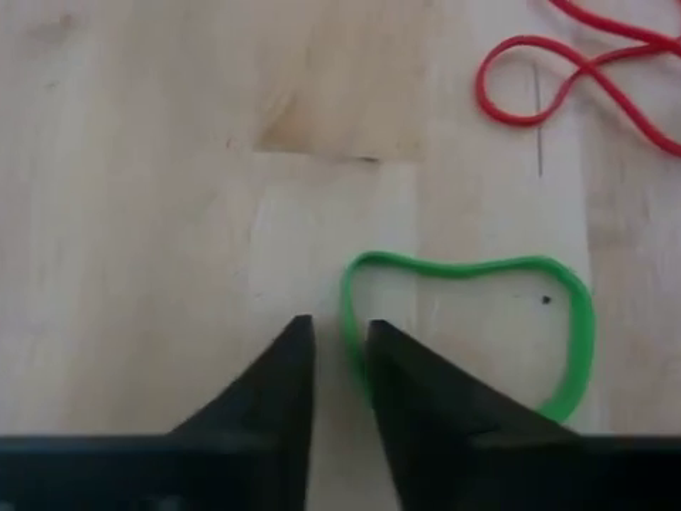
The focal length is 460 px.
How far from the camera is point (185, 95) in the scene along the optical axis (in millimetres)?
117

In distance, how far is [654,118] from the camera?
13.7cm

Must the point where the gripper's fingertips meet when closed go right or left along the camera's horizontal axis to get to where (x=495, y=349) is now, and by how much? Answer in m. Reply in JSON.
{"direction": "right", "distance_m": 0.037}

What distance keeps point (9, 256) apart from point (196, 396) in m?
0.056

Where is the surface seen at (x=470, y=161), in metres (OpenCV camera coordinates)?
(0.034, -0.025, 0.125)

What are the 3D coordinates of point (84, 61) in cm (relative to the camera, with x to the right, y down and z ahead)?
(-6.7, -5.1, 11.5)

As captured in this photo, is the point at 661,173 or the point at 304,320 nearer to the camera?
the point at 304,320

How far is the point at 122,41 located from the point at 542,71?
11.6 cm

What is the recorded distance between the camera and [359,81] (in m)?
0.126

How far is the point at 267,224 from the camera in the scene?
113 millimetres

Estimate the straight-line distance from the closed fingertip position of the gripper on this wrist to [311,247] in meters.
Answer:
0.024

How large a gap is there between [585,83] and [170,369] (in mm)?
136

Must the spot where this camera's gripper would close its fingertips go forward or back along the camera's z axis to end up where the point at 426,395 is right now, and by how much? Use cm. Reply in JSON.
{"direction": "back", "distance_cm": 3.9}

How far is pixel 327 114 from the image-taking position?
122mm

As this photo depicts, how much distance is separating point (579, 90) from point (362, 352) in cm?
9.7

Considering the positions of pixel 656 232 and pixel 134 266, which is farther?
pixel 656 232

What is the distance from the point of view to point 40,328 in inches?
3.94

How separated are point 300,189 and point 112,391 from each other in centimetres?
6.5

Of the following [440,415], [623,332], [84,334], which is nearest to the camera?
[440,415]

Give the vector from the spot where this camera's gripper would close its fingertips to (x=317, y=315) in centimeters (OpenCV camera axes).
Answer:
(-0.6, -0.5, 0.1)

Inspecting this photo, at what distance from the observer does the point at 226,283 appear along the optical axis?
0.109 meters

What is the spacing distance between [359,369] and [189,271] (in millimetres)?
47

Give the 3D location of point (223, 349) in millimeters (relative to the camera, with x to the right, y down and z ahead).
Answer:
(-28, 22, 106)

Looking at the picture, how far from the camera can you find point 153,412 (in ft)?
0.330

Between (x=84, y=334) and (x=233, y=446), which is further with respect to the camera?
(x=84, y=334)

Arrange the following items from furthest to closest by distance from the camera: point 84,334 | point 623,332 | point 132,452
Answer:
point 623,332 > point 84,334 > point 132,452

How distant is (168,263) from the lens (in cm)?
10.8
